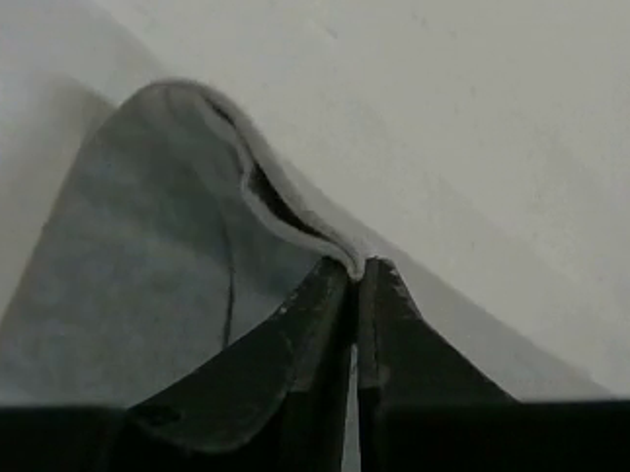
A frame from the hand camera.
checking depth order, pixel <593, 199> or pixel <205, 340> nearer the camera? Pixel <205, 340>.
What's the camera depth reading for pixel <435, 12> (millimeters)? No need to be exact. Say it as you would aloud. Three hundred sixty-one millimetres.
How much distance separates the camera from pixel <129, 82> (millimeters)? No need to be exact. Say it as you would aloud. Two hundred forty-two millimetres.
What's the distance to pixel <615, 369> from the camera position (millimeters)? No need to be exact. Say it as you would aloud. Five hundred twenty-two millimetres.
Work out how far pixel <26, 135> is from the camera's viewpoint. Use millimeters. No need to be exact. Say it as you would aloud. Two hundred eighteen millimetres.
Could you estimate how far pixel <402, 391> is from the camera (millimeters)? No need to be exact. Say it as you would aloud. Eighty-two millimetres.
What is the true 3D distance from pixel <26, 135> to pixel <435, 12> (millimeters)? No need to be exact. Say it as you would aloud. Two hundred fifteen millimetres.
